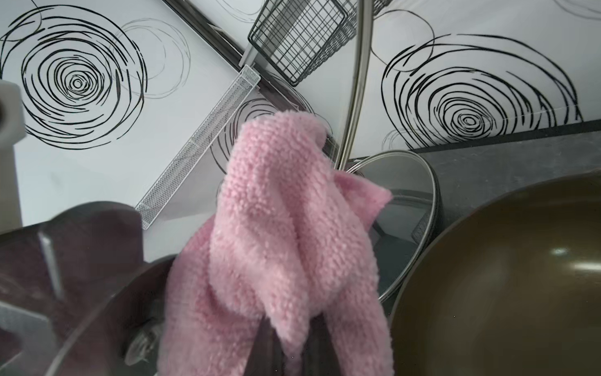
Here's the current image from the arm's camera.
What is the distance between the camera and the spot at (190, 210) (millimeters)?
roughly 740 mm
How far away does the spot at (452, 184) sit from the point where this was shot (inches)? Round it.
roughly 19 in
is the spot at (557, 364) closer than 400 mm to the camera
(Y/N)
Y
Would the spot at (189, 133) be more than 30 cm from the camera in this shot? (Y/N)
Y
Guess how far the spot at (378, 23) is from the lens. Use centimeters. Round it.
roughly 46 cm
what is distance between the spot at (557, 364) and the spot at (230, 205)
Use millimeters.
roughly 331 mm
